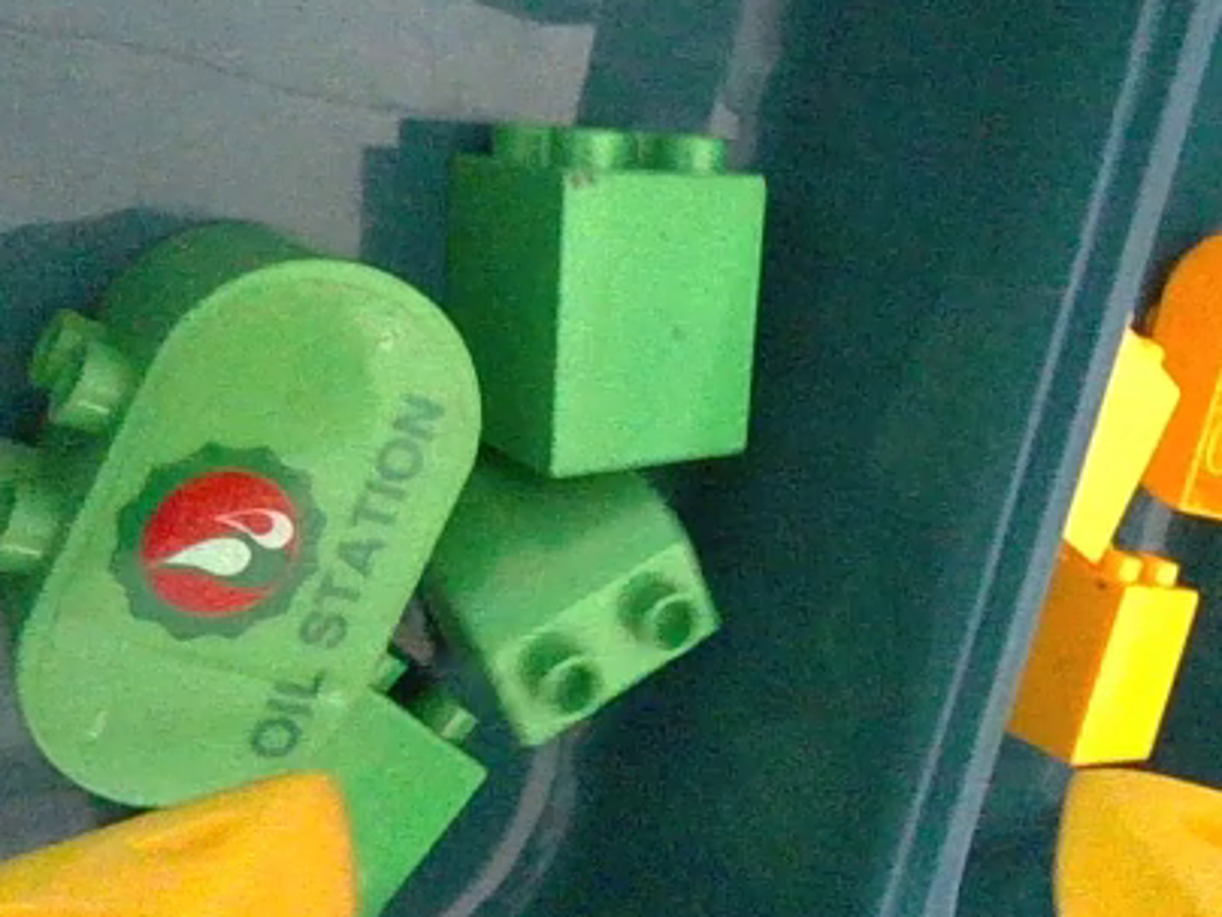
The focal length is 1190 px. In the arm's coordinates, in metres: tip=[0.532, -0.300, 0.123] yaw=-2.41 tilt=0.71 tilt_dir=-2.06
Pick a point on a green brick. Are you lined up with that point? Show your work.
Green brick: pixel (603, 252)
Where the gripper would land, going straight down: (385, 603)
Offset right in the picture: about 0.030 m
Offset up in the picture: about 0.038 m
Picture right, in the arm's axes = (cos(yaw), sin(yaw)) = (cos(-2.41), sin(-2.41)) = (-0.744, -0.668)
Picture up, in the arm's axes = (-sin(yaw), cos(yaw)) = (0.668, -0.744)
Move = offset right * picture right + offset up * picture up = 0.030 * (-0.744, -0.668) + 0.038 * (0.668, -0.744) = (0.003, -0.048) m
Target = tip + move = (0.532, -0.300) + (0.003, -0.048) = (0.535, -0.348) m
Distance to move = sqrt(0.003^2 + (-0.048)^2) = 0.048 m
Lined up (within 0.02 m)? 0.048 >= 0.02, so no
